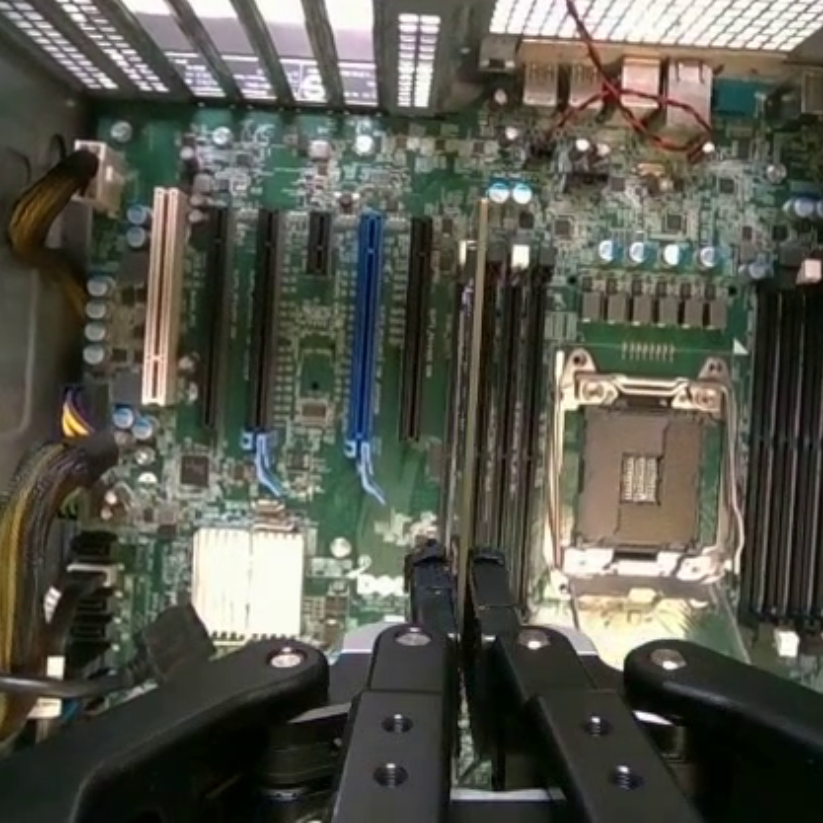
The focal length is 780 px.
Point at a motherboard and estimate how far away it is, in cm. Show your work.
Position in the image: (375, 338)
Edges: (84, 354), (753, 372)
Apparent size = √((753 - 84)² + (372 - 354)²) = 669 px
Physical size ≈ 27.0 cm
Distance from the camera = focal length · physical size / apparent size = 780 · 27.0 / 669 = 31.5 cm
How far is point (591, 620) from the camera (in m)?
0.316
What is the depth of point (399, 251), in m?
0.317
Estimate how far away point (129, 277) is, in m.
0.313
